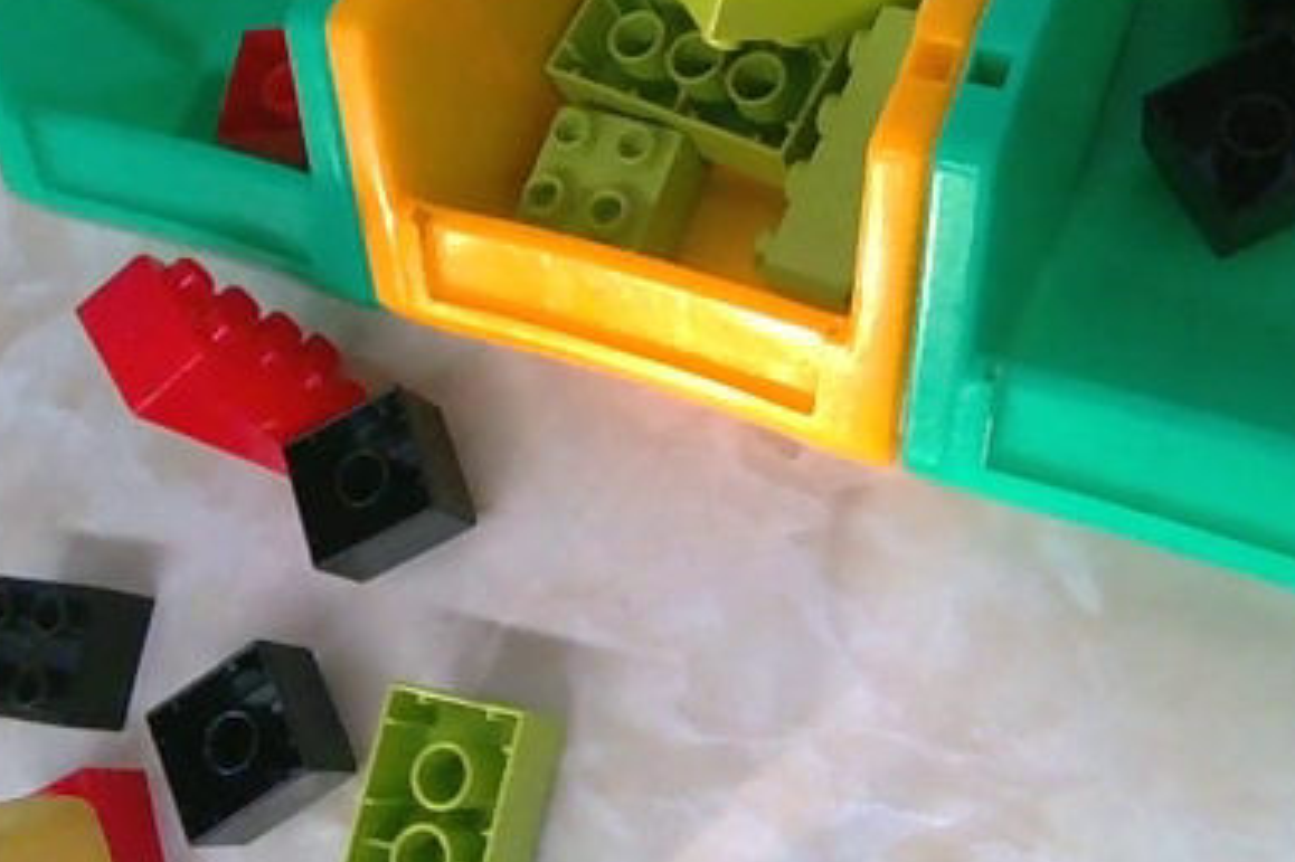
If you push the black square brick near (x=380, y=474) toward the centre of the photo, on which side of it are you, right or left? left
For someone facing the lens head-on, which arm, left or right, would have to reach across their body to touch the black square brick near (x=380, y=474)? left
